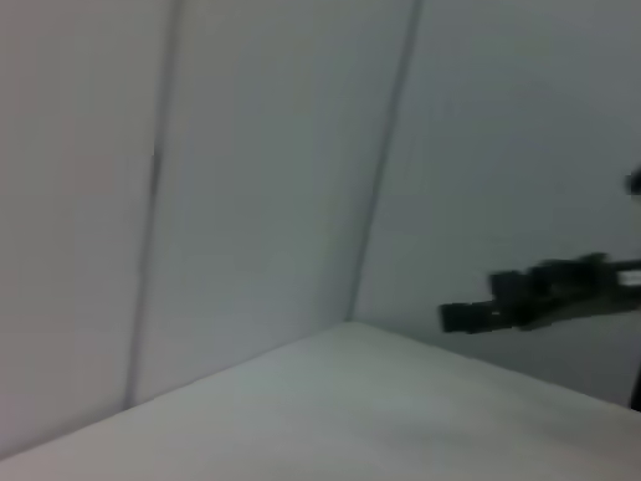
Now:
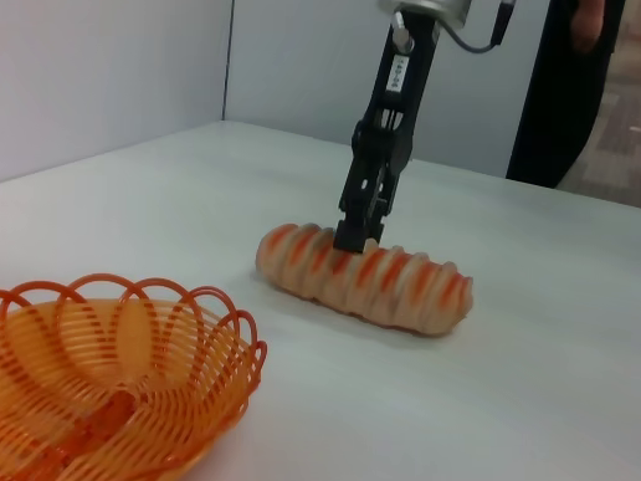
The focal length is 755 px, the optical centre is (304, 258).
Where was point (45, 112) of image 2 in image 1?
[195, 330]
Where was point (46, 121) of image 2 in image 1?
[195, 338]
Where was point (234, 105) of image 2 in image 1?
[356, 305]
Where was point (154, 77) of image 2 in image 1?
[290, 288]
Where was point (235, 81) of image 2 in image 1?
[359, 283]
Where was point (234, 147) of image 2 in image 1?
[360, 356]
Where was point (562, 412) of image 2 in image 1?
out of view
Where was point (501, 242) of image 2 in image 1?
out of view
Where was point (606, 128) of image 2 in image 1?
out of view
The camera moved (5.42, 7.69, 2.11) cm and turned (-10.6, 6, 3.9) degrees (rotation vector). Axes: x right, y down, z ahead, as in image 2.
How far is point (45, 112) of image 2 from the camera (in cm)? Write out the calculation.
Match in image 1: (195, 330)
Lens distortion: small
With the camera's turn undone = (195, 330) rotated by (10.6, -6, -3.9) degrees = (113, 200)
Shift in y = 200 - 112 = 88 px
Pixels from centre = 200 - 258 = -58 px
Depth = (focal length * move down - pixels from centre * move ahead) / shift = (755 * 7.69 - (-58) * 2.11) / 88 = (5805.95 - (-122.38)) / 88 = 5928.33 / 88 = 67.4 cm
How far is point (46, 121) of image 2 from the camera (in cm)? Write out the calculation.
Match in image 1: (195, 338)
Lens distortion: small
With the camera's turn undone = (195, 338) rotated by (10.6, -6, -3.9) degrees = (114, 208)
Shift in y = 208 - 121 = 87 px
Pixels from centre = 208 - 258 = -50 px
Depth = (focal length * move down - pixels from centre * move ahead) / shift = (755 * 7.69 - (-50) * 2.11) / 87 = (5805.95 - (-105.5)) / 87 = 5911.45 / 87 = 67.9 cm
